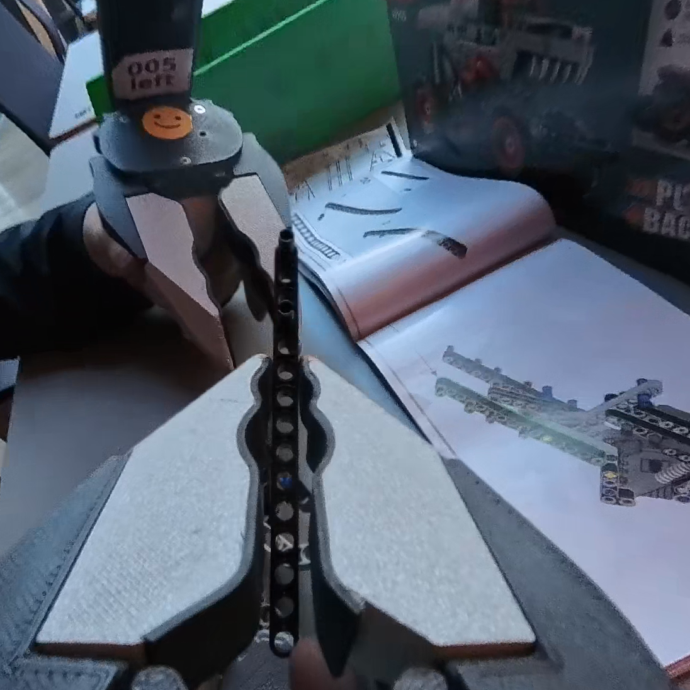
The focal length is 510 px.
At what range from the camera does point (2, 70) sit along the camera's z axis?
4.132 ft

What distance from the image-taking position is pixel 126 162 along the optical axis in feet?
0.831

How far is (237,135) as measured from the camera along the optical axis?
282 mm

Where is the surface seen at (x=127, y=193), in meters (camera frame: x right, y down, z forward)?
(-0.109, -0.072, 0.249)

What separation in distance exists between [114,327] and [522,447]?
0.991 ft

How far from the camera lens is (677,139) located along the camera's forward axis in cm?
23.5

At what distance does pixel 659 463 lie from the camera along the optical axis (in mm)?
201

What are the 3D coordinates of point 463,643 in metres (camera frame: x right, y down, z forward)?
(0.015, 0.038, 0.062)

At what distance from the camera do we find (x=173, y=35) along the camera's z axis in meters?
0.247

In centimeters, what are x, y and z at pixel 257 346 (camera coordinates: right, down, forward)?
(-5.8, 0.4, 32.0)

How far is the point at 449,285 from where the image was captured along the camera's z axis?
11.85 inches

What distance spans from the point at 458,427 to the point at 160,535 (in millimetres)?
179

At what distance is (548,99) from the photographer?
285 millimetres

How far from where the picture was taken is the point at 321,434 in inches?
4.05
